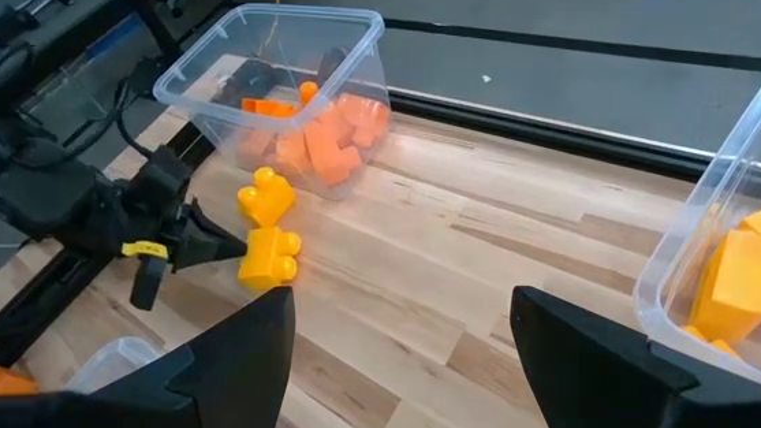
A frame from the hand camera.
[request] If the small orange plastic block seen at (268, 265) were pushed straight away from the yellow block seen at (745, 279), which way would it move from the camera's view, left or right?
[reply] left
[request] Knock the small orange plastic block seen at (268, 265) into the yellow block seen at (745, 279): which way does the yellow block seen at (745, 279) go on camera, left or right?
[reply] right
[request] If the small orange plastic block seen at (268, 265) and the yellow block seen at (745, 279) swapped places, would the small orange plastic block seen at (268, 265) end up farther from the camera than it is now?
[reply] no
[request] To get the small orange plastic block seen at (268, 265) sharp after focusing on the yellow block seen at (745, 279), would the focus have to move closer in?
[reply] no
